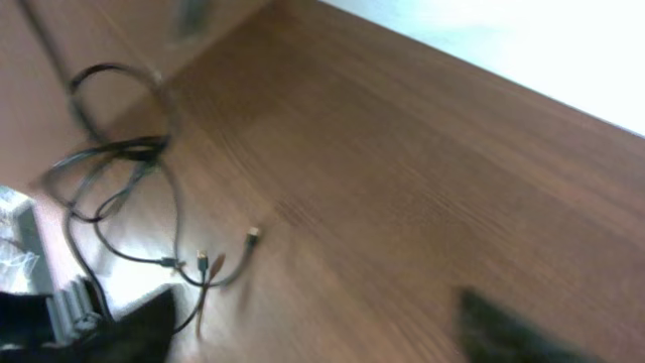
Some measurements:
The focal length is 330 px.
(1) Find the depth of the surface at column 411, row 294. (Unit: millimeters) Digits only.
Solution: 416
(2) What's the z-distance of the surface at column 586, row 143 from the camera in millimeters? Digits only.
Solution: 454
(3) What depth would a depth sensor at the camera report for the surface at column 46, row 259 in millimeters? Digits only.
Solution: 613
(4) Of the two, the surface at column 361, row 320 and the surface at column 233, row 182, which is closest to the camera?
Solution: surface at column 361, row 320
(5) Would you say the surface at column 486, row 70 sits under 1000 mm away from the camera? Write 1 for yes and 0 for no.
Solution: 1
(6) How far back from the lens is the surface at column 398, row 238 in millimeters? Digits only.
Solution: 457
